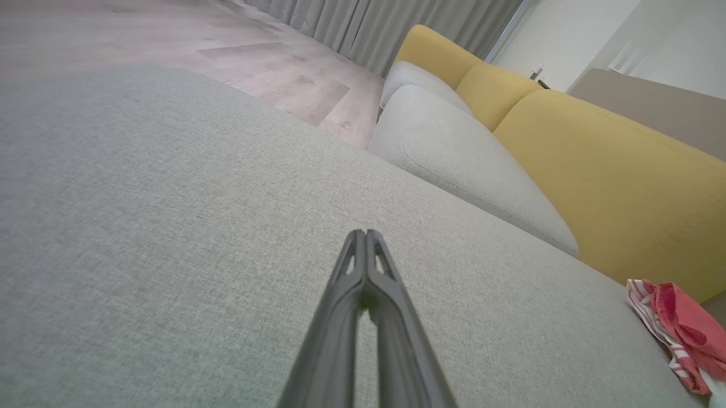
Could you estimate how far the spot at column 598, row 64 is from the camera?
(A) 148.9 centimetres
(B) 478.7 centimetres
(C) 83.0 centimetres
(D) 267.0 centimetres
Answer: A
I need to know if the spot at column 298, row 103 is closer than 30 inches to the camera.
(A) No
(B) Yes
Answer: A
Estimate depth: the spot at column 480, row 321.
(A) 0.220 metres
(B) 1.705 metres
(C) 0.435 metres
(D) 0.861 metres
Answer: A
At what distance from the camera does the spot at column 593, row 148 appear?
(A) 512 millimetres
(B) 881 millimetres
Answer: B
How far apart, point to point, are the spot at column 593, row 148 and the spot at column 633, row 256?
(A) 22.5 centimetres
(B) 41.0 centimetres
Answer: B
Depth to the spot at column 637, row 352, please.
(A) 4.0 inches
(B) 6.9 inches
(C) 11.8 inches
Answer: C
